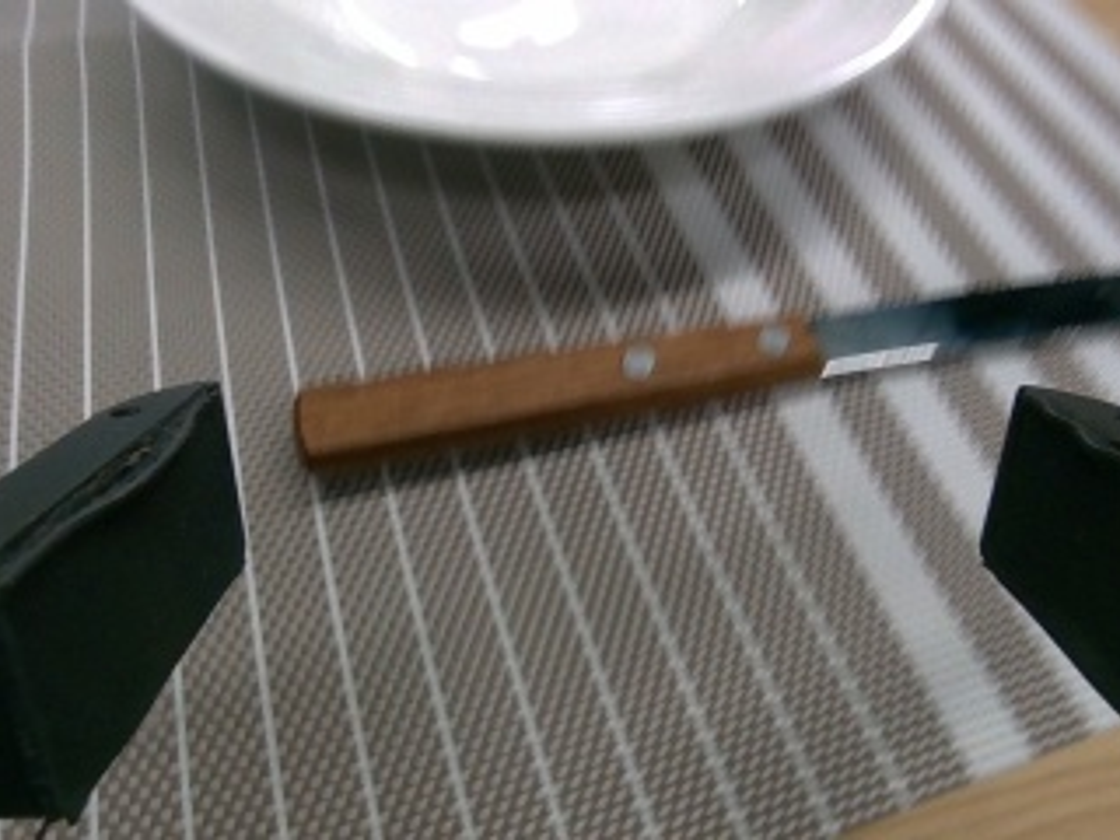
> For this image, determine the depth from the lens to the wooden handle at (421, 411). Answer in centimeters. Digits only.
13.2
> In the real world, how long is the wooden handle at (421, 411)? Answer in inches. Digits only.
3.8
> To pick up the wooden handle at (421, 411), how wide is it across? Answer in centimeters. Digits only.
1.3
